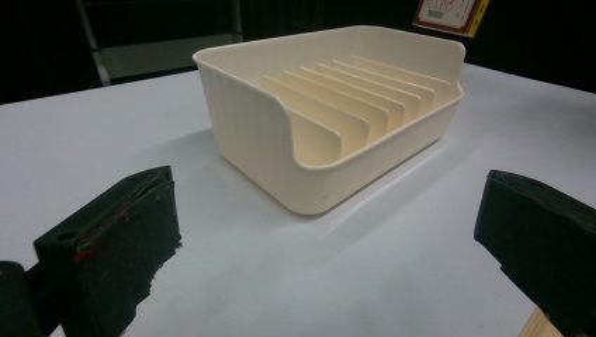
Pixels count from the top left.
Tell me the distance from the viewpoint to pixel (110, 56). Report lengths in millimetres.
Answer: 1568
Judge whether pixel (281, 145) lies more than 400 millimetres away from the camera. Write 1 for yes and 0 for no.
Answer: 0
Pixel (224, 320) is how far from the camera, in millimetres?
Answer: 161
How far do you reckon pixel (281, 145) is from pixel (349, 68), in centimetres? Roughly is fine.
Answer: 18
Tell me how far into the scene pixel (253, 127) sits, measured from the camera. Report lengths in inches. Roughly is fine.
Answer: 8
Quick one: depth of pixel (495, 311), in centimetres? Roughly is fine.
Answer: 17
